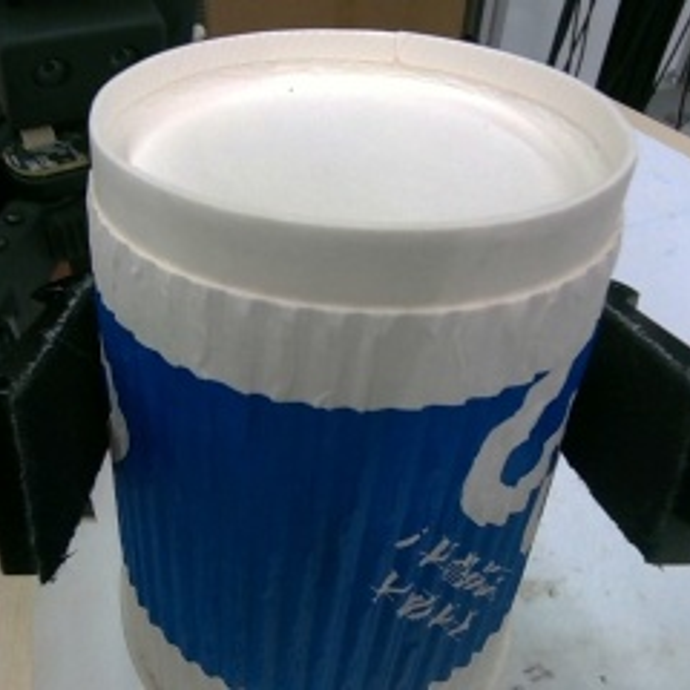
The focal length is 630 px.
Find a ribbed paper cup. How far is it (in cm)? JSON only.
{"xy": [343, 418], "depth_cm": 6.5}
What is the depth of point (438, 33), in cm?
184.2
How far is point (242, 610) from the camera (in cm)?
8.3
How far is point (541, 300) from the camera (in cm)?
6.3
